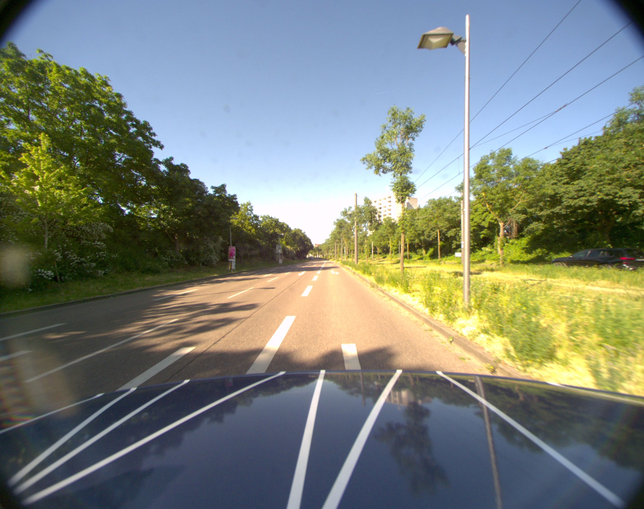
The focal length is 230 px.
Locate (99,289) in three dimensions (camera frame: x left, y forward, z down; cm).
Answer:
(1150, 1162, 169)

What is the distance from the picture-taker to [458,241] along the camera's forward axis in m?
41.2

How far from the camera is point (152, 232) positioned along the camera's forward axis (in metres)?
22.6

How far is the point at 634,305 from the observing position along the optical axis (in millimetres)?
5871

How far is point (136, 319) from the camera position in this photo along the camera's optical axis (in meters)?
6.71

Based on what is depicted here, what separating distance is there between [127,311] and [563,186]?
32837mm

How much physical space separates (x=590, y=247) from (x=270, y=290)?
112ft

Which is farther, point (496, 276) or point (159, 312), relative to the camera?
point (496, 276)

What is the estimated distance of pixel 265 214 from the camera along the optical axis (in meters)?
43.8

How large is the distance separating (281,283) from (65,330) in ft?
30.4

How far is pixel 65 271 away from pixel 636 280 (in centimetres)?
2696

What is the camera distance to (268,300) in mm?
8960

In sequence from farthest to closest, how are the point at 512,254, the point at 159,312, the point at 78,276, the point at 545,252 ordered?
the point at 512,254 → the point at 545,252 → the point at 78,276 → the point at 159,312

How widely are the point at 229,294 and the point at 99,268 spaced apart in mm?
9766

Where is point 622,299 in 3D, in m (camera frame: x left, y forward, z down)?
(-8.31, 6.28, 1.17)

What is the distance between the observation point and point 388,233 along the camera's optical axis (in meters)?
48.8

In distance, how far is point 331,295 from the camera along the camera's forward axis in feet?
31.1

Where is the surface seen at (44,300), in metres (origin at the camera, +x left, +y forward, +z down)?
(11.51, 9.32, 1.79)

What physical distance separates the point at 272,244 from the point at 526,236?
46810 mm

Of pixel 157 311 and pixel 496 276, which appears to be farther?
pixel 496 276

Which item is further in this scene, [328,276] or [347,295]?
[328,276]

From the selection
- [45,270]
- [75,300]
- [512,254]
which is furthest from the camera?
[512,254]

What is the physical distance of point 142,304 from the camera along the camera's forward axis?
356 inches
